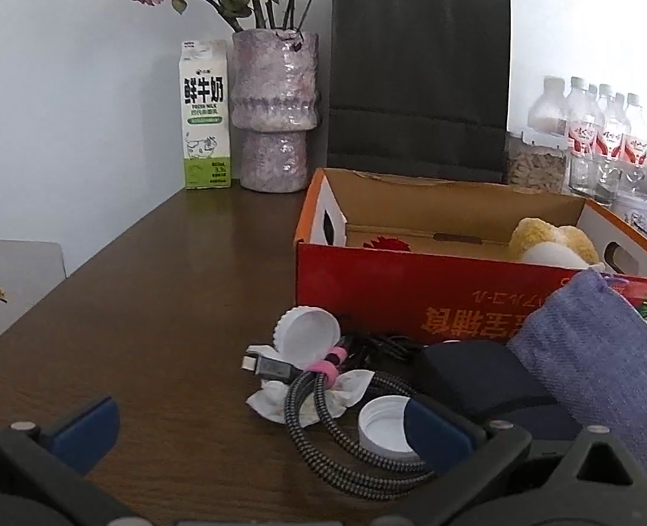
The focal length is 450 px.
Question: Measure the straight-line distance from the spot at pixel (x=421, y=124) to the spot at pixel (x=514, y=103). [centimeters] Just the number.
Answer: 21.3

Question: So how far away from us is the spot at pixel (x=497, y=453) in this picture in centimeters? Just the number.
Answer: 8.0

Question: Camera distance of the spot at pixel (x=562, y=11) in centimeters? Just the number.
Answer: 59.2

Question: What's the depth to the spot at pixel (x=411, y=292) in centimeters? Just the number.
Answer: 28.6

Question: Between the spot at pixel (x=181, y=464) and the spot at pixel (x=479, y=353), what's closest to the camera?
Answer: spot at pixel (x=181, y=464)

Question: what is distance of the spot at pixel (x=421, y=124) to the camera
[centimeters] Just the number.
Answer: 60.0

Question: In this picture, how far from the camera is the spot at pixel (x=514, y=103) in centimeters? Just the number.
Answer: 67.3

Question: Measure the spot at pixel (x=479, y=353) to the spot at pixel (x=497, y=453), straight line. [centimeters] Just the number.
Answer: 17.4

